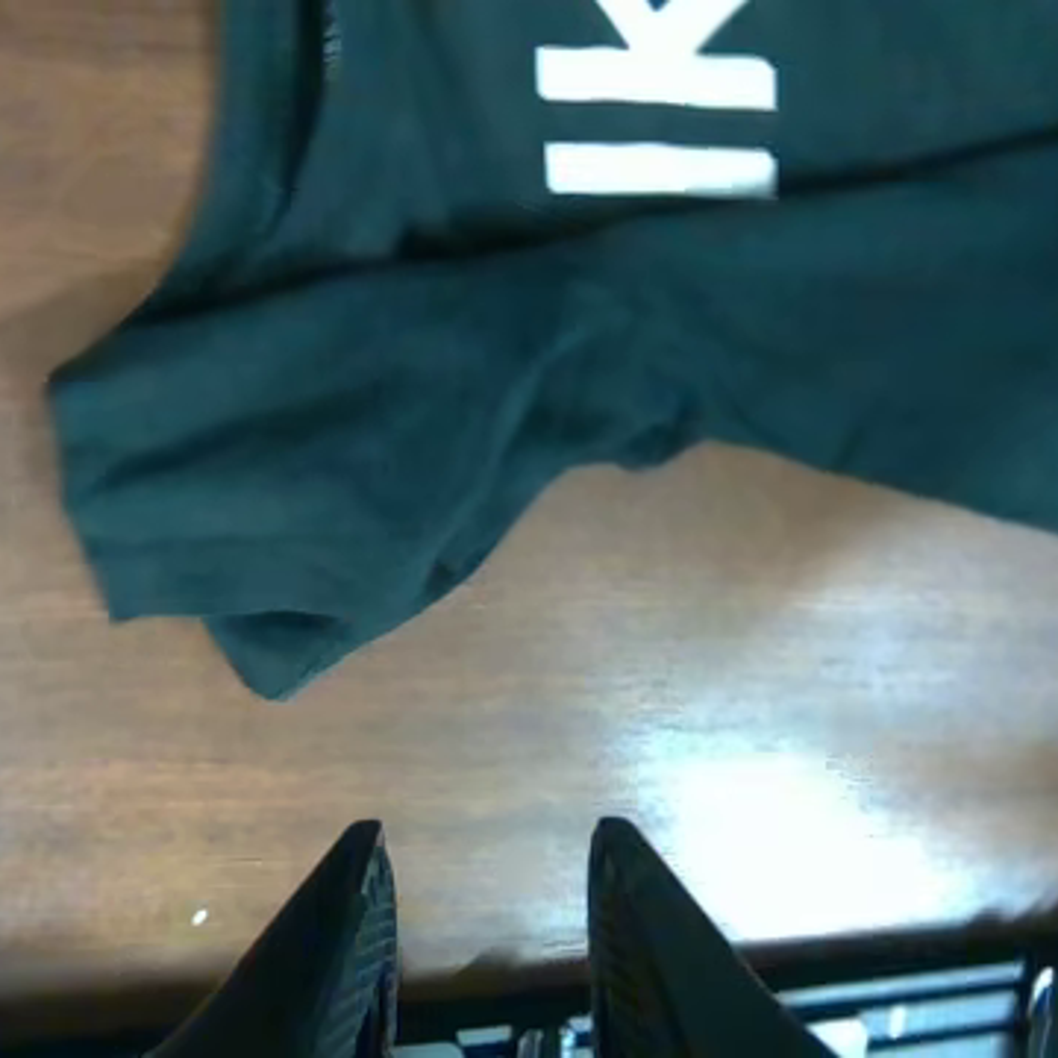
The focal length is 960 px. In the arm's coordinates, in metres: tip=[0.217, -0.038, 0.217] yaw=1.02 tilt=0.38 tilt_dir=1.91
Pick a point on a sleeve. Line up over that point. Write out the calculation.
Sleeve: at (324, 504)
Spot straight below the gripper: (335, 541)
Error right in the image ≈ -0.003 m
Error up in the image ≈ 0.011 m
Image right, in the arm's axes = (cos(yaw), sin(yaw)) = (cos(1.02), sin(1.02)) = (0.523, 0.852)
Image up, in the arm's axes = (-sin(yaw), cos(yaw)) = (-0.852, 0.523)
Move = error right * image right + error up * image up = -0.003 * (0.523, 0.852) + 0.011 * (-0.852, 0.523) = (-0.011, 0.003) m
Target = tip + move = (0.217, -0.038) + (-0.011, 0.003) = (0.206, -0.035) m
Length of the move = sqrt((-0.011)^2 + 0.003^2) = 0.011 m
Lined up to begin with (within 0.02 m)? 0.011 < 0.02, so yes
